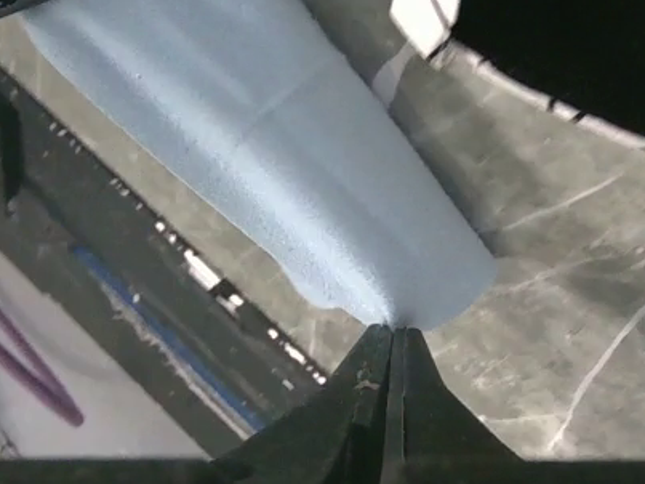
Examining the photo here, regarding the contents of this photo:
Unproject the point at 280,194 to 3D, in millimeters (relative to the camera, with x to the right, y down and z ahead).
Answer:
(-8, -9, 142)

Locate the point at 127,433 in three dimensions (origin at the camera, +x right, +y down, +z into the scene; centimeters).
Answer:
(-10.8, 10.8, 41.0)

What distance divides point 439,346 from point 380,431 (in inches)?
4.60

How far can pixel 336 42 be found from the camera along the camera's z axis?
0.577 feet

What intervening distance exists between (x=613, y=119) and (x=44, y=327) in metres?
0.378

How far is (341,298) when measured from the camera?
5.87 inches

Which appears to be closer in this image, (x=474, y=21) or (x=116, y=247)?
(x=474, y=21)

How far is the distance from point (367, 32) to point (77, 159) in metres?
0.170

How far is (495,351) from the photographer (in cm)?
18.8

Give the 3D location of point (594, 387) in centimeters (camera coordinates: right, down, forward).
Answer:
(7.0, 3.7, 17.0)

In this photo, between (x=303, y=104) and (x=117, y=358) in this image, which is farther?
(x=117, y=358)

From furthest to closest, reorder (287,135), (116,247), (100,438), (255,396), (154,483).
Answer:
(100,438)
(116,247)
(255,396)
(287,135)
(154,483)

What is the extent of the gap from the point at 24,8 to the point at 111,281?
0.629 ft

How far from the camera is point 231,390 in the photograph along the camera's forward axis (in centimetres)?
30.3

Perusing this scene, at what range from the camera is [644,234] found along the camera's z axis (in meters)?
0.141

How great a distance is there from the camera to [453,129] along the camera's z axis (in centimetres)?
16.4

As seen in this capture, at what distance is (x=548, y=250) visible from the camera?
16.1cm

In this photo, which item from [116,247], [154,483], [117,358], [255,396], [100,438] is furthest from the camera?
[100,438]

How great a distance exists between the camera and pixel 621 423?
0.555 feet

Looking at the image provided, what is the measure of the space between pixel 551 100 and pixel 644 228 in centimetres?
5.4

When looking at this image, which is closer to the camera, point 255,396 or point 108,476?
point 108,476

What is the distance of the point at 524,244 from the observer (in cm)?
16.5

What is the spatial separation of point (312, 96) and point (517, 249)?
0.208 ft
